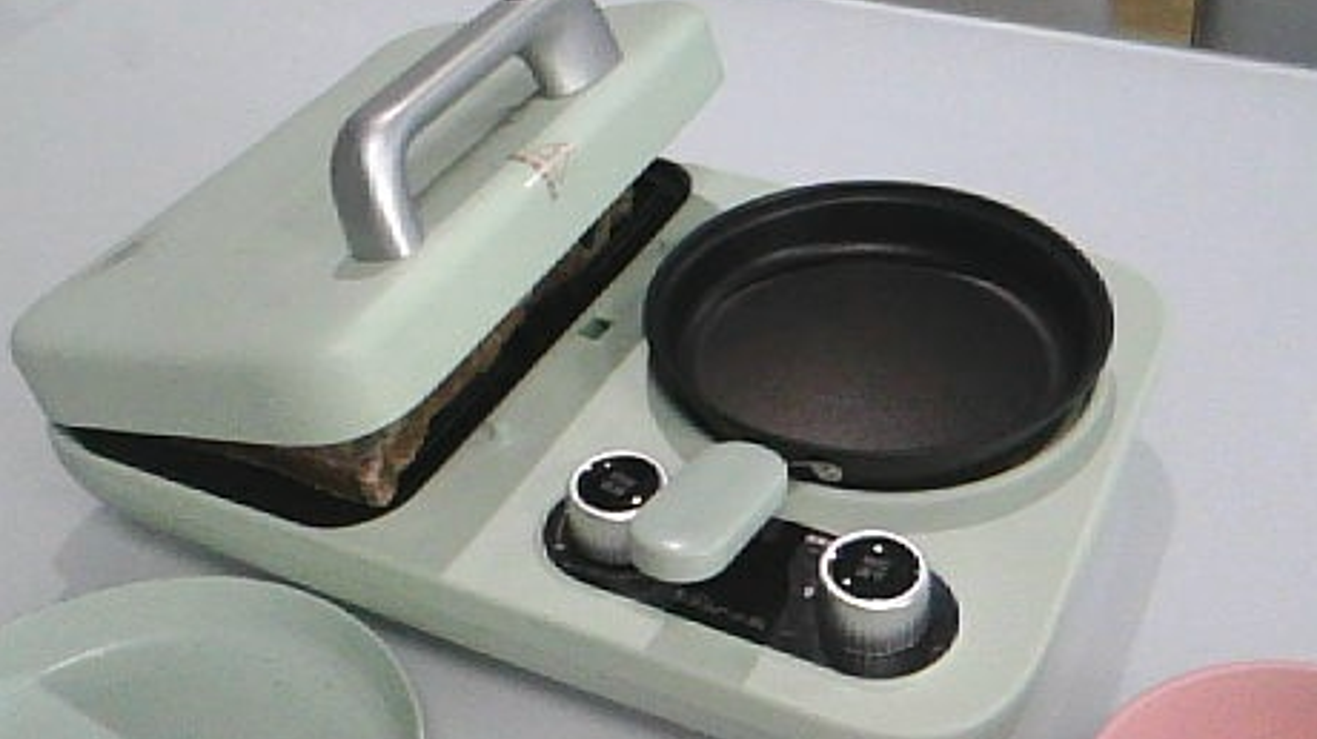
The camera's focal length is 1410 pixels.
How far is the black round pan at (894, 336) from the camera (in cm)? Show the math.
Actual size ≈ 15.9 cm
Edge pixels: (648, 336), (1109, 336)
Size in the image = 1109 − 648 = 461 px
Depth = focal length × actual size ÷ size in the image = 1410 × 15.9 ÷ 461 = 48.6 cm
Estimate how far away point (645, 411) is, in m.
0.489
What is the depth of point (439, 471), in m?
0.468
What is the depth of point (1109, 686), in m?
0.470
